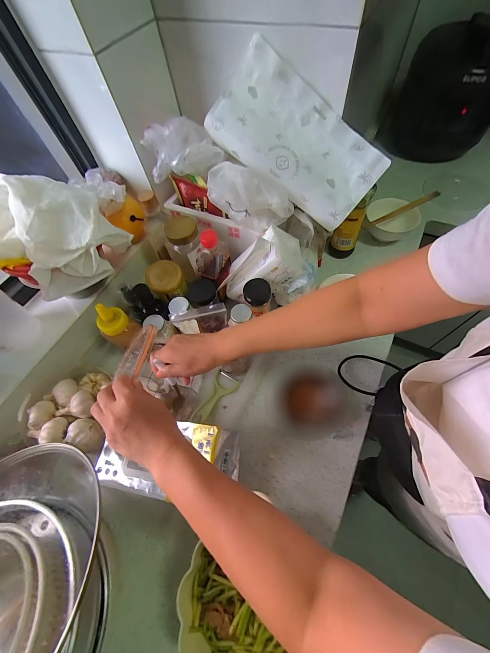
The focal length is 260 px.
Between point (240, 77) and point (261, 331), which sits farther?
point (240, 77)

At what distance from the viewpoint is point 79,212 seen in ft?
1.452

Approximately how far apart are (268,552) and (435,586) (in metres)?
1.067

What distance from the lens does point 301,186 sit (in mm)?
476

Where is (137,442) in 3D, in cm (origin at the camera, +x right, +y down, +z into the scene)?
(-12.2, 13.3, 29.8)

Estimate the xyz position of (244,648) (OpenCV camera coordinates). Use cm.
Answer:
(0.0, 39.5, 32.0)

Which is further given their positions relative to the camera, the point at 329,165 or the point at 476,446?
the point at 329,165

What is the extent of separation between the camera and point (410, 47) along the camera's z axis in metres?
0.874

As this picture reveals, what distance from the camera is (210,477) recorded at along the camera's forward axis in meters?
0.278

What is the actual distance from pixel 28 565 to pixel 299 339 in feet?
1.350

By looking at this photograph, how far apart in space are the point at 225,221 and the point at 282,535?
21.03 inches

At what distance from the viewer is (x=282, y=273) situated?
50.1 cm

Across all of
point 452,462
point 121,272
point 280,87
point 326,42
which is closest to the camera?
point 452,462

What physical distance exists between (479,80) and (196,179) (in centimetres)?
78.5

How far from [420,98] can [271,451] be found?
1026mm

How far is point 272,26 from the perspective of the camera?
39.4 centimetres

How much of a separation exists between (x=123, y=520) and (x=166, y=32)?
850mm

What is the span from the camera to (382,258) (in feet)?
2.229

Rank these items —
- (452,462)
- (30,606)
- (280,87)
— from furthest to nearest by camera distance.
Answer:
1. (280,87)
2. (30,606)
3. (452,462)

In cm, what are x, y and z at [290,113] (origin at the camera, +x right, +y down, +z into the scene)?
(7.7, -36.6, 44.8)

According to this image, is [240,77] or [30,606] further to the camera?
[240,77]

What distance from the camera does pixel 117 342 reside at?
1.749ft

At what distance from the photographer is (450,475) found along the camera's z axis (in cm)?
22.1
